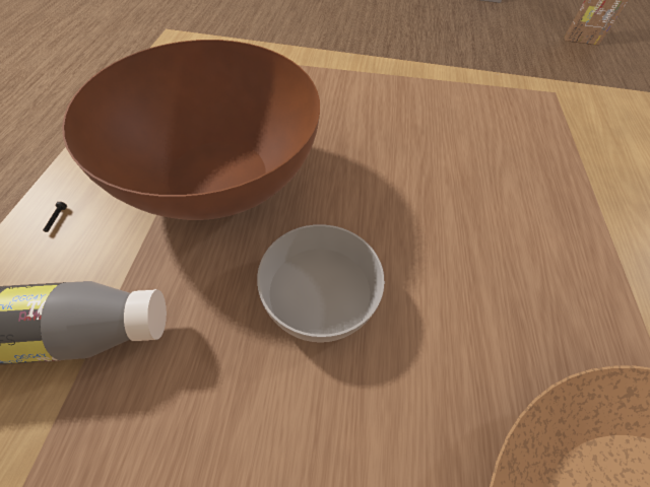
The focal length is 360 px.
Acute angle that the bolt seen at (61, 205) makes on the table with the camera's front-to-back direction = 1 degree
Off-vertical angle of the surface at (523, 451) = 52 degrees
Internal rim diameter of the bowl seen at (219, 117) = 17.2 cm
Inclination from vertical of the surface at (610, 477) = 90 degrees
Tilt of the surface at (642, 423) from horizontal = 37 degrees
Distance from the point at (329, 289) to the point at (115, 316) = 13.3 cm
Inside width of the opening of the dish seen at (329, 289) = 8.0 cm
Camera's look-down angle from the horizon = 56 degrees
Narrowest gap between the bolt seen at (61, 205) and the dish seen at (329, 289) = 17.2 cm
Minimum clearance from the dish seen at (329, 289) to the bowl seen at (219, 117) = 2.7 cm
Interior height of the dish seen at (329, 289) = 2.3 cm
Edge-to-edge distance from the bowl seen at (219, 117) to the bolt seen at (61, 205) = 5.5 cm
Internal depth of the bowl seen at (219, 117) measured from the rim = 7.0 cm
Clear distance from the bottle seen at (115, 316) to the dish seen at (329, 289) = 6.1 cm
